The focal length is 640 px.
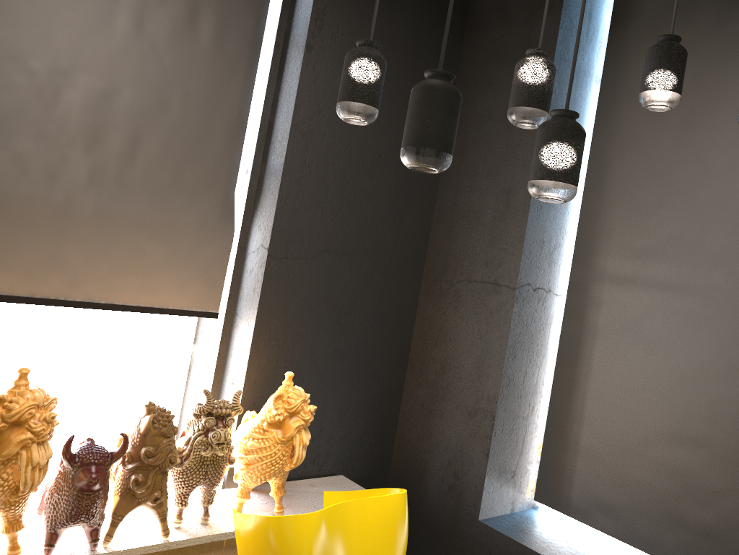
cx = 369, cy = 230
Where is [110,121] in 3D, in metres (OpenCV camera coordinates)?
(-1.14, -0.48, 2.81)

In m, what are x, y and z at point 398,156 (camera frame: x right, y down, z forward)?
(0.17, -0.43, 3.65)

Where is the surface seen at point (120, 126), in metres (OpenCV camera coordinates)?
(-1.11, -0.46, 2.84)

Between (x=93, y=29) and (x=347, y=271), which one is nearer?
(x=93, y=29)

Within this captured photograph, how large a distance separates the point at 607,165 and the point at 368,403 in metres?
1.89

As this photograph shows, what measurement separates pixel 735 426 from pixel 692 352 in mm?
363

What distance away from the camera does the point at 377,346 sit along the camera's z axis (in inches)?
144

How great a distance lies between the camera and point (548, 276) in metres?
3.52

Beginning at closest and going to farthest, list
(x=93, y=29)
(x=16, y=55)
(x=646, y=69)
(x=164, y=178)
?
(x=646, y=69)
(x=16, y=55)
(x=93, y=29)
(x=164, y=178)

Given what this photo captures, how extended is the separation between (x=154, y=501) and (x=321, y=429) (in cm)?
118

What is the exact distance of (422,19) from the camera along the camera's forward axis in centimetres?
369

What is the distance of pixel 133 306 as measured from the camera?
294cm

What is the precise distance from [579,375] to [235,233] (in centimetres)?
200

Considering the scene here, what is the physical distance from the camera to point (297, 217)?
3233 mm

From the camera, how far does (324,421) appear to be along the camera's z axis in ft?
11.3

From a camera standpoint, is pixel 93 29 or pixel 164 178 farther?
pixel 164 178

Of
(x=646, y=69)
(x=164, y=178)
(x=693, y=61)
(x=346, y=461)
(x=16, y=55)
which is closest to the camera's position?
(x=646, y=69)

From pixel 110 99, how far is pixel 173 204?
0.54 meters

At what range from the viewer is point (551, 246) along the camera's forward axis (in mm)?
3522

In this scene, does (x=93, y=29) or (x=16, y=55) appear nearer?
(x=16, y=55)

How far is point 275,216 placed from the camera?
10.3ft

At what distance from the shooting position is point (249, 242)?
3280 millimetres

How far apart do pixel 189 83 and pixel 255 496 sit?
198 cm
